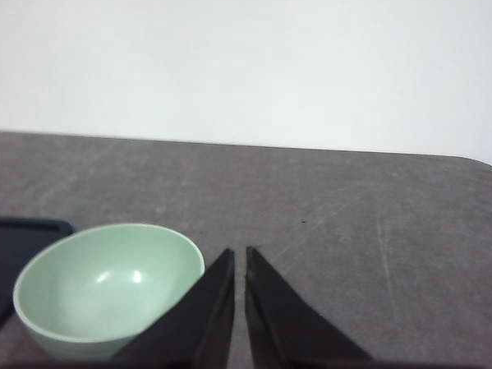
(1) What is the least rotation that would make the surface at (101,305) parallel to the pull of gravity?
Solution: 88 degrees
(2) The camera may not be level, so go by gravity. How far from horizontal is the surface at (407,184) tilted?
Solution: 0 degrees
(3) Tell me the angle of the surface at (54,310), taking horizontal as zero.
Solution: 70 degrees
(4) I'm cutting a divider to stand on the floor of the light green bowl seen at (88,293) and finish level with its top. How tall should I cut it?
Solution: 5.4 cm
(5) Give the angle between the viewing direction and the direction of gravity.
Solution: 65 degrees
